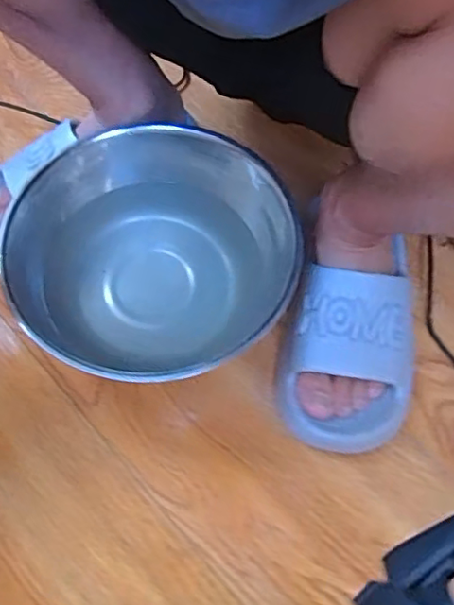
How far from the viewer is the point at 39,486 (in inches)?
19.55

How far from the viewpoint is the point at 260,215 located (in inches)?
21.35

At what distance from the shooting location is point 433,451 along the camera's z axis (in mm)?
537

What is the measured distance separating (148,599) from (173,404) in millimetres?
154

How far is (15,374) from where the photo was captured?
0.54 metres

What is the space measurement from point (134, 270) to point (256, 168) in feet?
0.51

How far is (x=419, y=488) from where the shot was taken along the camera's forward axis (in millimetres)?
523

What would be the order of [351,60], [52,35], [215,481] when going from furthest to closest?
1. [215,481]
2. [52,35]
3. [351,60]

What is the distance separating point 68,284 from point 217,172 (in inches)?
7.00

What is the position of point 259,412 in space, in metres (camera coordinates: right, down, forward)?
(0.024, 0.095, 0.542)

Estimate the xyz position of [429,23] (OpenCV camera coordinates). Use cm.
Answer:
(7.7, -10.9, 23.3)

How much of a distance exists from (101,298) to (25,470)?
16.8 cm

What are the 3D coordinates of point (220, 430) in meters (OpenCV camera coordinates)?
(-0.010, 0.110, 0.534)

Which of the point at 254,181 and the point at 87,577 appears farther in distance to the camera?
the point at 254,181

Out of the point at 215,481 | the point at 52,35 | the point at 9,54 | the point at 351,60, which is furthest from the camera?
the point at 9,54

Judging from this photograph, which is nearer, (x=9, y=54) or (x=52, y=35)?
(x=52, y=35)

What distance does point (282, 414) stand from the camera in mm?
537

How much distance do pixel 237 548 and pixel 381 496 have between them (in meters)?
0.13

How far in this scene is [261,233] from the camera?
0.55 metres

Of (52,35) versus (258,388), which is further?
(258,388)

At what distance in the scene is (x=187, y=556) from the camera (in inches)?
19.17

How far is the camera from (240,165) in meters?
0.54

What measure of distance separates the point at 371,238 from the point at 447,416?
0.555ft
